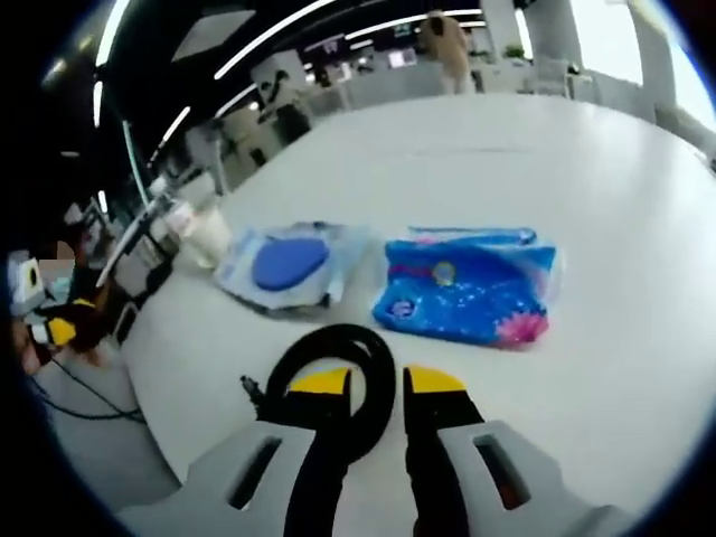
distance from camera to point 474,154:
31 centimeters
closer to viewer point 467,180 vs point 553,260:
point 553,260
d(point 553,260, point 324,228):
23 centimeters
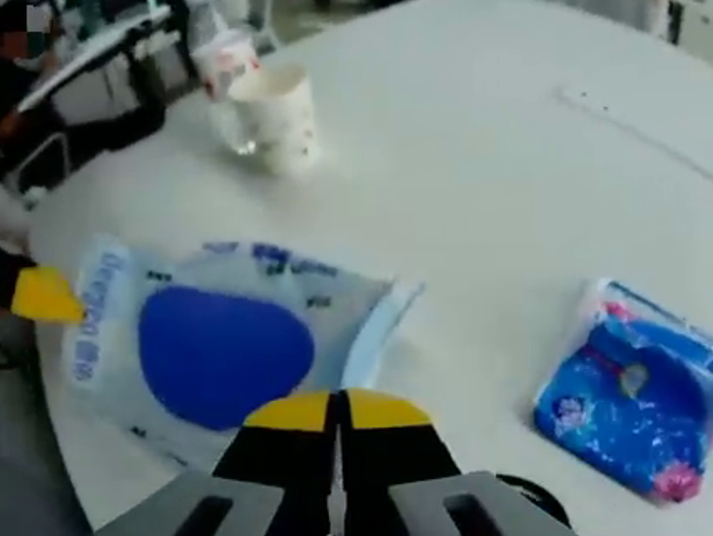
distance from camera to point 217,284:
20 centimeters
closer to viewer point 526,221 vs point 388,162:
point 526,221
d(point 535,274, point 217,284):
19 centimeters
